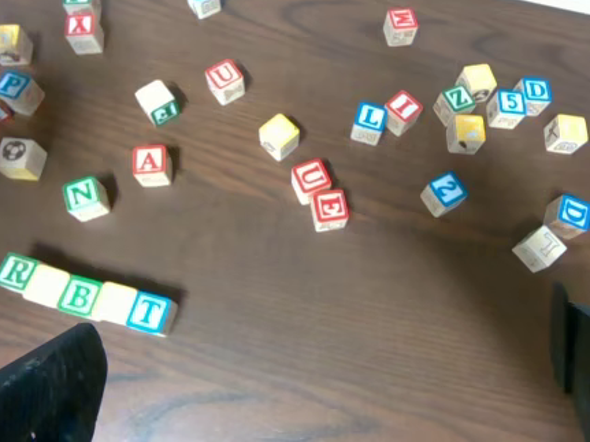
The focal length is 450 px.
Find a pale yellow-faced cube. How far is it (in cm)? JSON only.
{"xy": [566, 134], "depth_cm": 47.2}
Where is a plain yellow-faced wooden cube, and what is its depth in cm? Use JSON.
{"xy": [117, 299], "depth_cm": 37.5}
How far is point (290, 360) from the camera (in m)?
0.395
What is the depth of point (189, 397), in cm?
37.8
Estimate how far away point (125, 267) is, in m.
0.416
